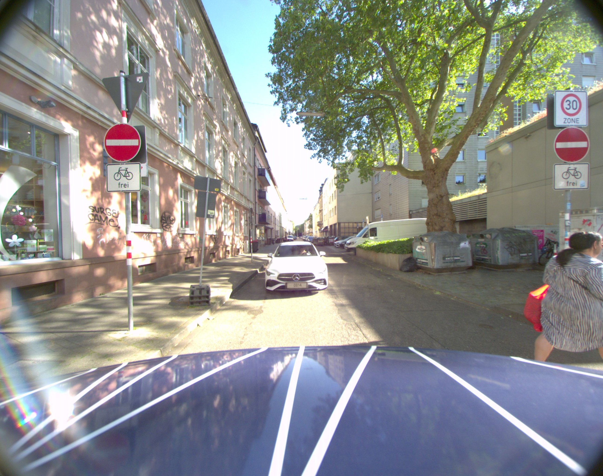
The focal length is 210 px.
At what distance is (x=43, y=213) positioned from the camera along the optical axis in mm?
4371

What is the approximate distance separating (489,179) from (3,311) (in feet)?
68.6

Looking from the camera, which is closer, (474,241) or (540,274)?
(540,274)

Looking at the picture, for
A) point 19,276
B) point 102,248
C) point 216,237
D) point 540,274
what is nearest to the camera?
point 540,274

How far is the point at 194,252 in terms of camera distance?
952 centimetres

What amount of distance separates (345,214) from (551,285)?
34.6 meters

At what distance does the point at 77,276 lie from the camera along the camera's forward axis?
177 inches

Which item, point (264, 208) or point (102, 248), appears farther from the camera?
point (264, 208)

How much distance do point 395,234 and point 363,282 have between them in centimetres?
1040

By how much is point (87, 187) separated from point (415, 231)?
18.2 metres

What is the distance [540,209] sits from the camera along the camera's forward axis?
1114 centimetres

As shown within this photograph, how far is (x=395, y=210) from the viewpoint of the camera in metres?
27.7

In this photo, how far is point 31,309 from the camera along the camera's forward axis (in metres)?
3.82

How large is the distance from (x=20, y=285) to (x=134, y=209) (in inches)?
156

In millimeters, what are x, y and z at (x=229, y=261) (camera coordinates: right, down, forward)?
(-4518, 1303, 13145)

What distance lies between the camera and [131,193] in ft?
10.3

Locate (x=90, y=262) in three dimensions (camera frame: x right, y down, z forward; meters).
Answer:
(-4.85, 0.51, 4.85)

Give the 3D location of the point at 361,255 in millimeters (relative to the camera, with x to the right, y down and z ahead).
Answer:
(4139, 1034, 14941)

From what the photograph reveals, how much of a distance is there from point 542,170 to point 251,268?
15804 millimetres

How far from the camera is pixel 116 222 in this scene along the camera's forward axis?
5.55 m

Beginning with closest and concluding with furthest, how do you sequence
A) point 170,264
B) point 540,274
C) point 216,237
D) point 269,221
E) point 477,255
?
1. point 540,274
2. point 170,264
3. point 477,255
4. point 216,237
5. point 269,221

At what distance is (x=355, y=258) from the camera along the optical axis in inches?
605

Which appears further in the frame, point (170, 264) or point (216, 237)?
point (216, 237)
